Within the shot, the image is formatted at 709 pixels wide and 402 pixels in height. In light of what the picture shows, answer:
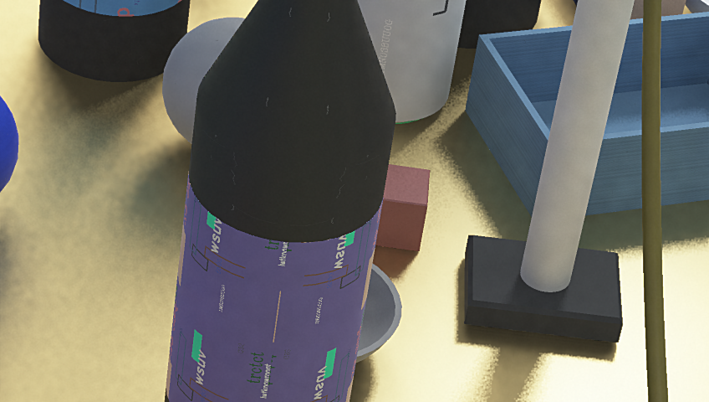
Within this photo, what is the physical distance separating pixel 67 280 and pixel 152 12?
0.169 metres

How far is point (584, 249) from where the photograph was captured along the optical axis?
119.7 centimetres

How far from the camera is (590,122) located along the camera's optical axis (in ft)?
3.643

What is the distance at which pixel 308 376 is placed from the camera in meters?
1.005

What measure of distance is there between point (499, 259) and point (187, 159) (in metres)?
0.165

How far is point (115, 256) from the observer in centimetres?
117.4

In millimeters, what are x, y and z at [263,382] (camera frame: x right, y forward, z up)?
(-36, 1001, -71)

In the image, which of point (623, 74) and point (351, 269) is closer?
point (351, 269)

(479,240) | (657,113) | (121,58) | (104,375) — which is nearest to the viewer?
(657,113)

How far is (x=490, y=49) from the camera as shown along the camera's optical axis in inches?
49.71

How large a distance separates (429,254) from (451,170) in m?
0.069

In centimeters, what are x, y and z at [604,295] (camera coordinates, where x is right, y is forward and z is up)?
(11.5, 117.2, -4.3)

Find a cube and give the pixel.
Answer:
(404, 208)

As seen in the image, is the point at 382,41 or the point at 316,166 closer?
the point at 316,166

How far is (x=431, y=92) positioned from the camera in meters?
1.272

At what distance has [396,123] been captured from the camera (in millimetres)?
1281

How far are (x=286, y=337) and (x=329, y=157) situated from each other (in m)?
0.087

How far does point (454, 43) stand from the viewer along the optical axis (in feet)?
4.157
